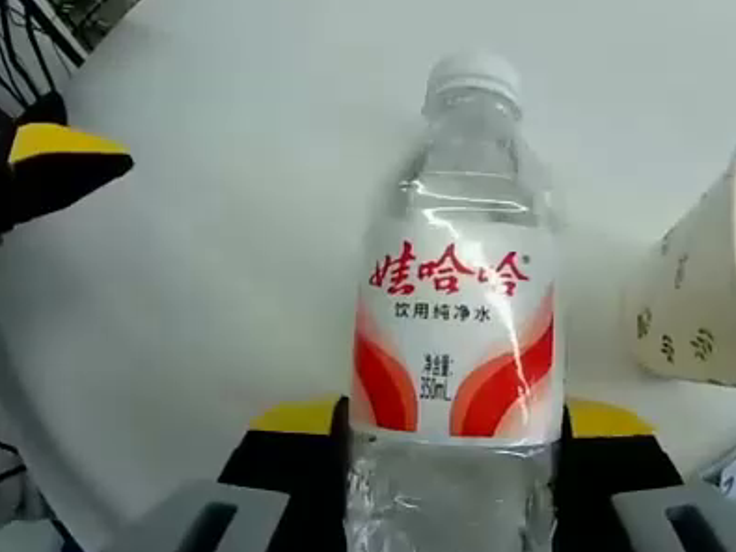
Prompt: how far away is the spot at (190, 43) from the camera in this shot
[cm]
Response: Looks like 19.8 centimeters.

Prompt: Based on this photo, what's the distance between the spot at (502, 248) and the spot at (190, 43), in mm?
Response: Approximately 230 millimeters.

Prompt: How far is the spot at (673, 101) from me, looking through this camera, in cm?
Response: Roughly 13.1 centimeters.

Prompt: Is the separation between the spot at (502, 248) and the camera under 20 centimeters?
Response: Yes

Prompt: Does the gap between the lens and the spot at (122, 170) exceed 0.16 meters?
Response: No

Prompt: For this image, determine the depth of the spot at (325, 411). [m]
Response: About 0.100 meters.

